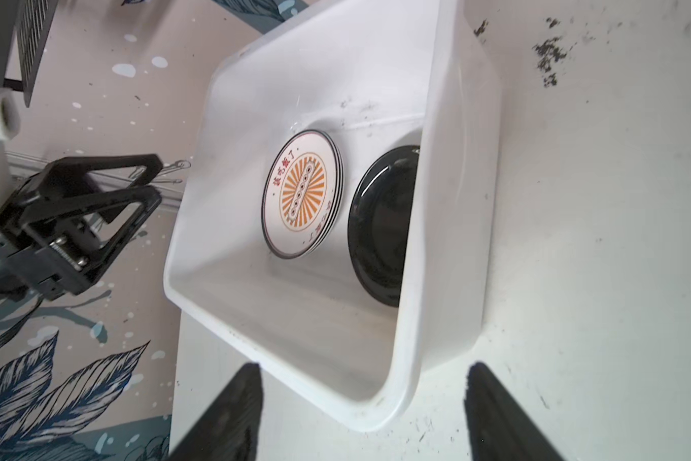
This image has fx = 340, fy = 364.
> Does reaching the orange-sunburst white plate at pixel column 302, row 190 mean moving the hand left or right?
left
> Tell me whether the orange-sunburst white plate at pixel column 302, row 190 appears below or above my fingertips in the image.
above
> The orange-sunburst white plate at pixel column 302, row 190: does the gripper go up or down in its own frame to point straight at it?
down
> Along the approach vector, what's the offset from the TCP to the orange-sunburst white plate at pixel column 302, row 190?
390 millimetres
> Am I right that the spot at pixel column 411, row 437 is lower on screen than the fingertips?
yes
